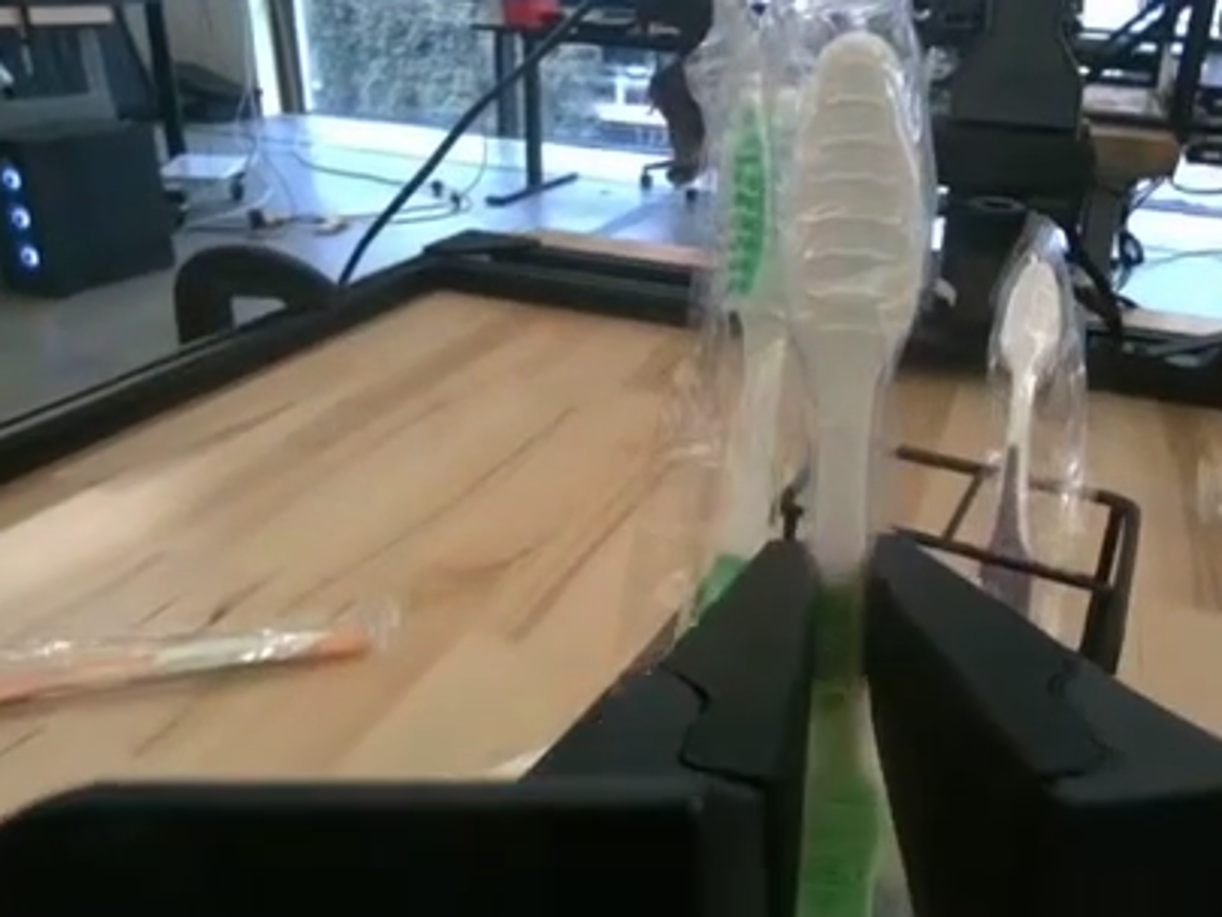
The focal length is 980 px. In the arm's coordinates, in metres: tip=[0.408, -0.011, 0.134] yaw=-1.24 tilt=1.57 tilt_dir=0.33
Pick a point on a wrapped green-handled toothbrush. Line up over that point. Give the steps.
Wrapped green-handled toothbrush: pixel (836, 246)
Going straight down, the gripper lands at: (843, 576)
Offset right in the picture ≈ -0.004 m
Offset up in the picture ≈ 0.009 m
Picture right, in the arm's axes = (cos(yaw), sin(yaw)) = (cos(-1.24), sin(-1.24)) = (0.325, -0.946)
Picture up, in the arm's axes = (-sin(yaw), cos(yaw)) = (0.946, 0.325)
Move = offset right × picture right + offset up × picture up = -0.004 × (0.325, -0.946) + 0.009 × (0.946, 0.325) = (0.007, 0.007) m
Target = tip + move = (0.408, -0.011) + (0.007, 0.007) = (0.415, -0.004) m
Length of the move = √(0.007² + 0.007²) = 0.010 m
Lined up to begin with (within 0.02 m)? 0.010 < 0.02, so yes
